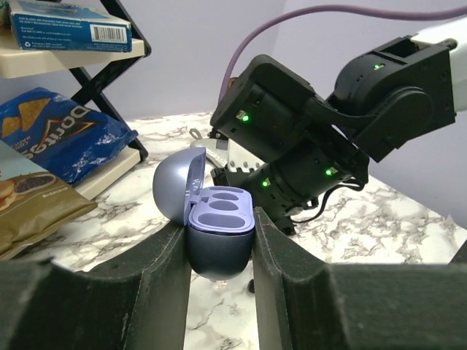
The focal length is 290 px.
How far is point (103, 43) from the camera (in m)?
0.324
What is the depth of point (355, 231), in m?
0.526
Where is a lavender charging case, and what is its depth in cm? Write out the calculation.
Position in the image: (216, 216)
Edges: (176, 153), (243, 270)
Span in pixels = sqrt((243 - 176)^2 + (270 - 153)^2) = 135 px
True span ≈ 5.4 cm
Distance = focal length * true span / span in pixels = 290 * 5.4 / 135 = 11.6 cm
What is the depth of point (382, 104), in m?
0.196
